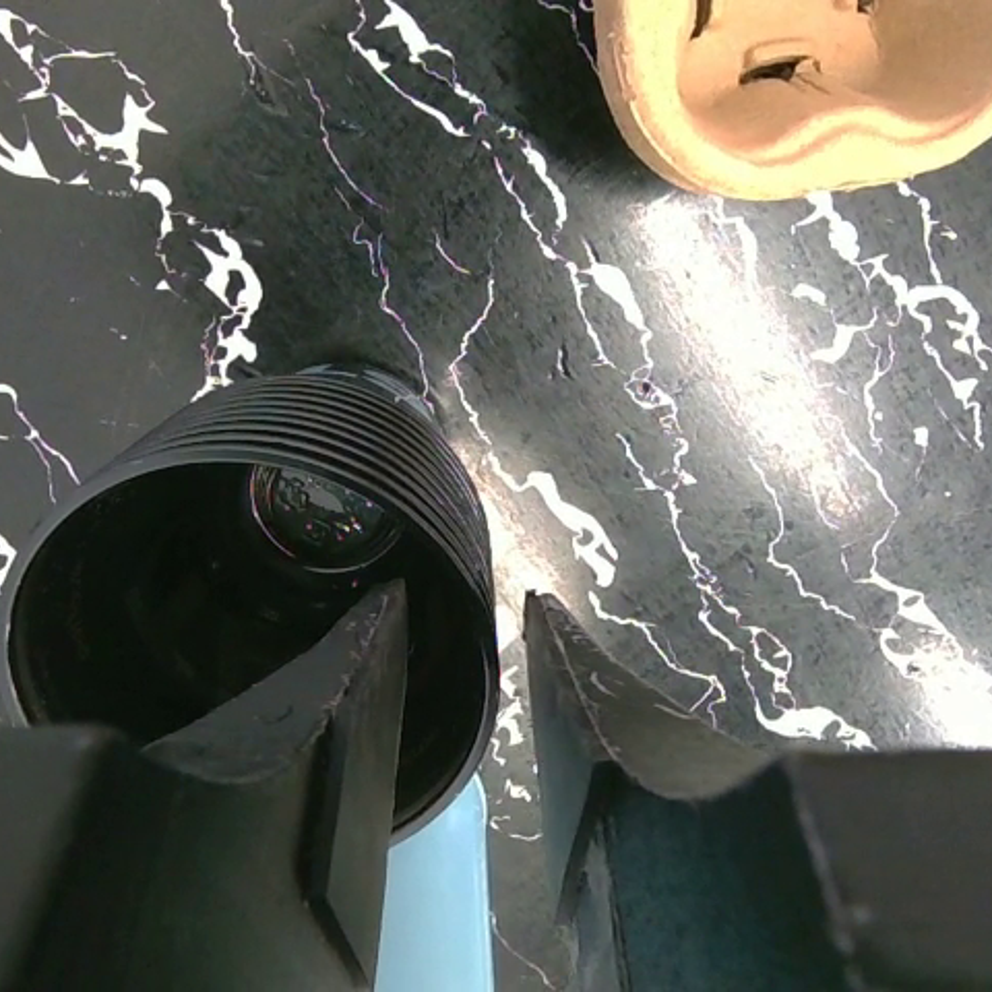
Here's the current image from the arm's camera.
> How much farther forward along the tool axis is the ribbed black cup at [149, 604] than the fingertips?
2.5 cm.
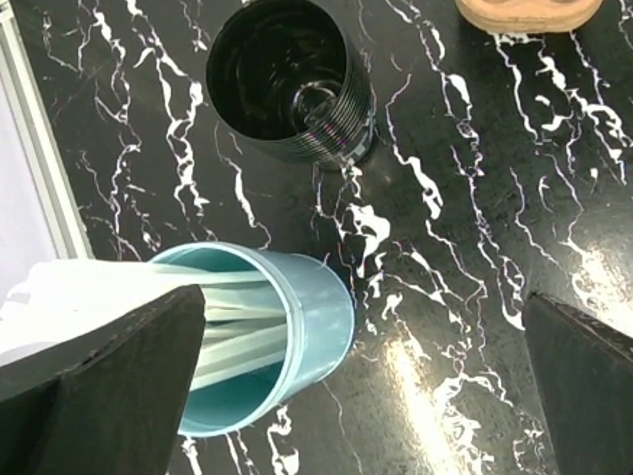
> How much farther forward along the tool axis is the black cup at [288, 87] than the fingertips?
26.1 cm.
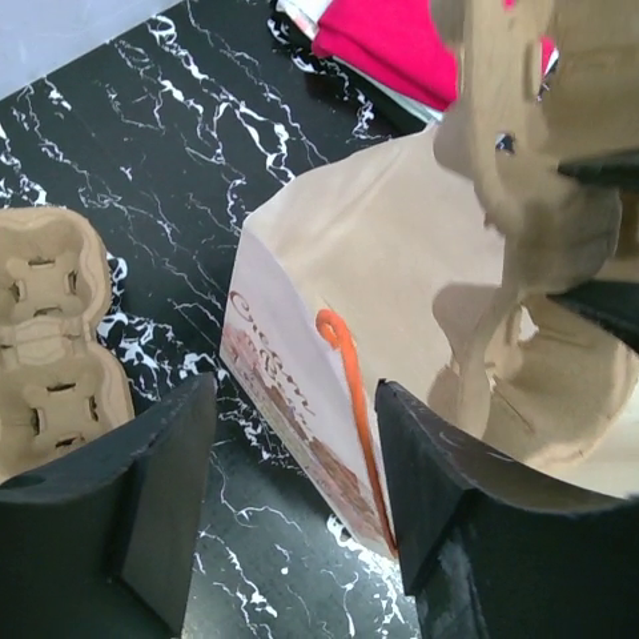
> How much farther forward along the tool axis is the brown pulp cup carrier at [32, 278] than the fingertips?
22.6 cm.
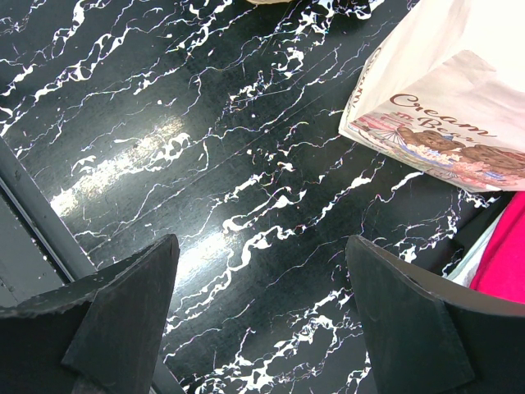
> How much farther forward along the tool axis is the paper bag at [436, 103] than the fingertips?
13.2 cm.
